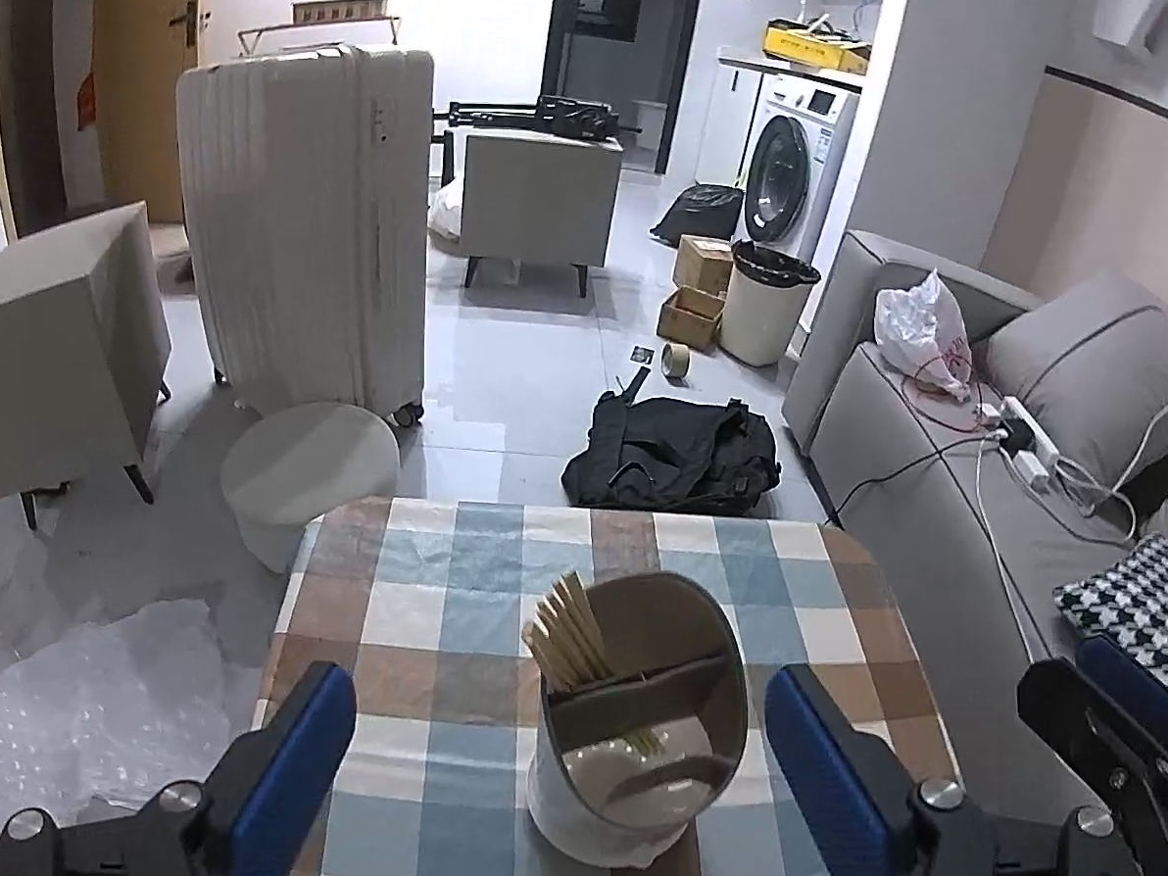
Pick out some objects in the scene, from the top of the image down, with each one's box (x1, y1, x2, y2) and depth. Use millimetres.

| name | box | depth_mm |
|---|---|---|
| cardboard box | [762, 26, 870, 74] | 1445 |
| white suitcase | [177, 45, 433, 423] | 688 |
| white washing machine | [738, 75, 858, 262] | 1464 |
| white plastic bag | [428, 177, 464, 249] | 1883 |
| cardboard box | [673, 235, 733, 297] | 1682 |
| white trash can | [720, 240, 819, 366] | 1384 |
| white plastic bag | [874, 271, 973, 401] | 871 |
| cardboard box | [657, 287, 724, 351] | 1535 |
| black backpack | [561, 367, 780, 515] | 1108 |
| white round stool | [220, 403, 400, 575] | 818 |

